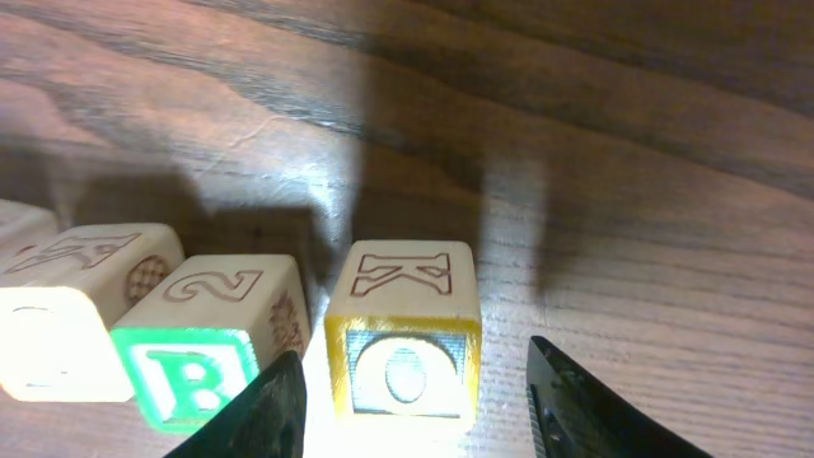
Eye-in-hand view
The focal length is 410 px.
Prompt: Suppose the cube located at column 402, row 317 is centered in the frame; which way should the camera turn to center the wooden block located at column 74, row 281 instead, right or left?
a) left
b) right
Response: a

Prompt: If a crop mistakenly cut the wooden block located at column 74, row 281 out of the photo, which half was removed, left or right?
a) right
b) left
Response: b

